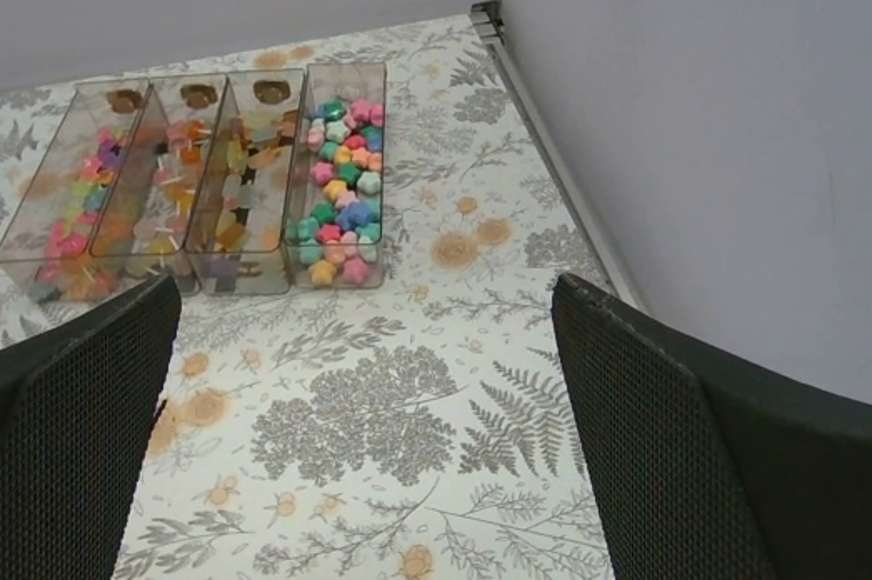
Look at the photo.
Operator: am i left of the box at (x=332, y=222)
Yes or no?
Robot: No.
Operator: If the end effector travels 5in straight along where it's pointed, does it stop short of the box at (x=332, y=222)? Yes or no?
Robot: Yes.
